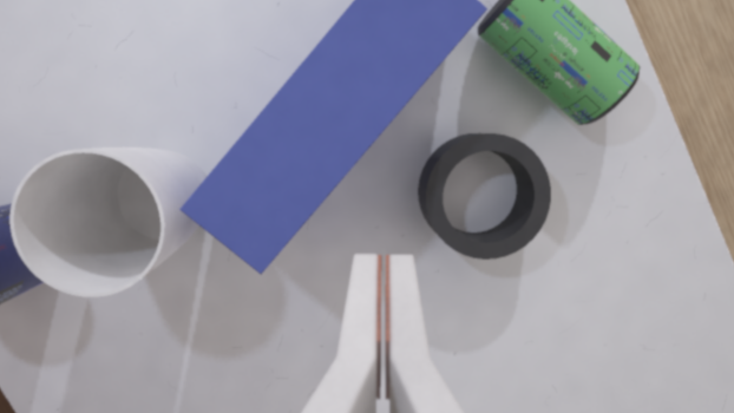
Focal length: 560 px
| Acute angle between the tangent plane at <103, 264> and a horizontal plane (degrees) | 89 |
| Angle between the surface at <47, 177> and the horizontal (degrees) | 90 |
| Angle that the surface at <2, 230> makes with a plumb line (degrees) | 0 |
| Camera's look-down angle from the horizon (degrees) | 82 |
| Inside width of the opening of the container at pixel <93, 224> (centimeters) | 8.8 |
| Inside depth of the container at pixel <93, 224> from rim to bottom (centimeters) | 14.4 |
